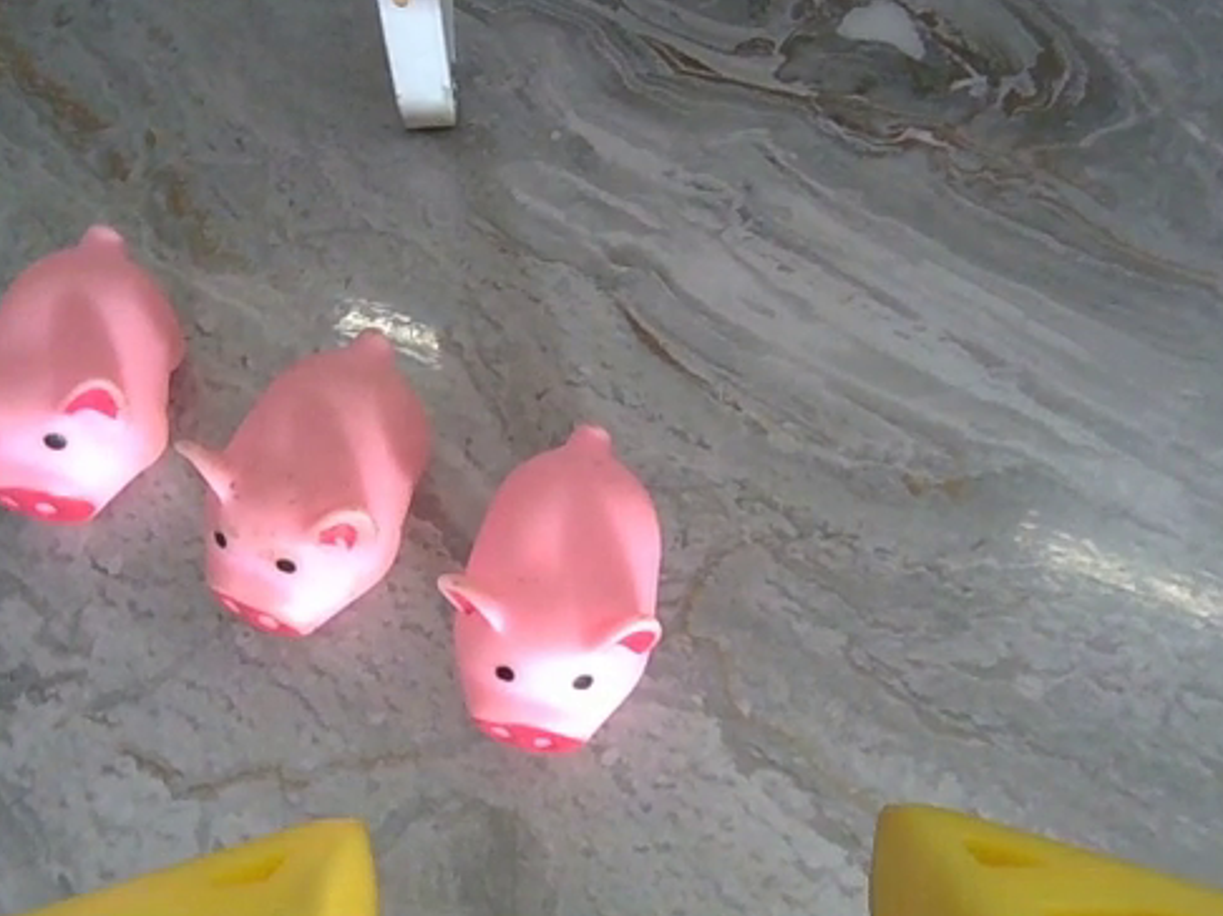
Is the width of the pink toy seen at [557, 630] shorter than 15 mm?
no
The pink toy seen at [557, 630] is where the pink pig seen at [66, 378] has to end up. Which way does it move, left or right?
right
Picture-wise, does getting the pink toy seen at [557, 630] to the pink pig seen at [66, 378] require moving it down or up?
up
